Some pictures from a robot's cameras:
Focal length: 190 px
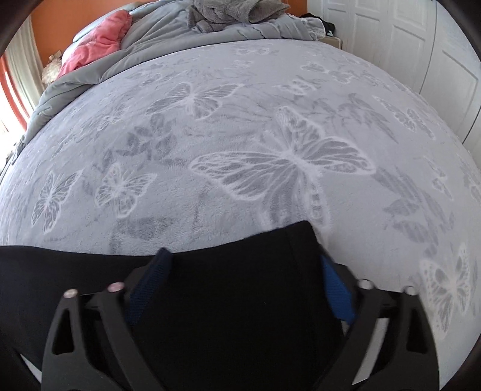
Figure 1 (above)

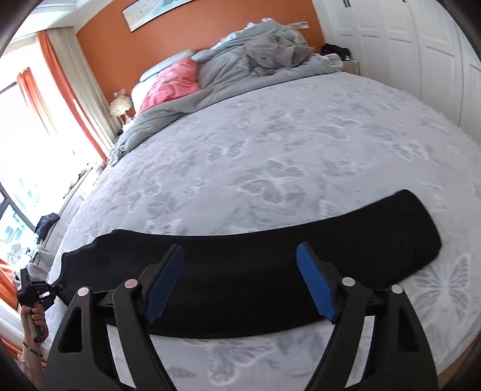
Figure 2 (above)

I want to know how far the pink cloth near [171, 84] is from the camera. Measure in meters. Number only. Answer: 1.06
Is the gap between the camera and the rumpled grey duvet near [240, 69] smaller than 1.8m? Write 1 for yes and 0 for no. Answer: 1
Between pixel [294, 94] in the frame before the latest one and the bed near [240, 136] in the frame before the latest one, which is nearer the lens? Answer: bed near [240, 136] in the frame before the latest one
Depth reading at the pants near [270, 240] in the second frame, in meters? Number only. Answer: 0.26
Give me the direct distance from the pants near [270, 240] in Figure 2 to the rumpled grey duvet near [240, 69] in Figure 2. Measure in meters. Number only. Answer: 1.29
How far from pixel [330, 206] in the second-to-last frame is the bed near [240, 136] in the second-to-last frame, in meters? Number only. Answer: 0.11
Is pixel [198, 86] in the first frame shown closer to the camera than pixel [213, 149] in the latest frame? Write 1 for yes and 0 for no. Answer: 1
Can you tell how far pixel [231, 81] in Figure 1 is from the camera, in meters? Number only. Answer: 0.27
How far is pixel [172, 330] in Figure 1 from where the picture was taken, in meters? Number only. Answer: 0.08
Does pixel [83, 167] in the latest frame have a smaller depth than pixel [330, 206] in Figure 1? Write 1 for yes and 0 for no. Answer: 0
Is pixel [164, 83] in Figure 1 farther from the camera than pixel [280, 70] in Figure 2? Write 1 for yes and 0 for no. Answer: 0
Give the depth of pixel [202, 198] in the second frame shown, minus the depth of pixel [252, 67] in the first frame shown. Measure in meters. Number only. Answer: 0.09
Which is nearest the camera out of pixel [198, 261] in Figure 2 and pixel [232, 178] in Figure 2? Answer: pixel [198, 261] in Figure 2
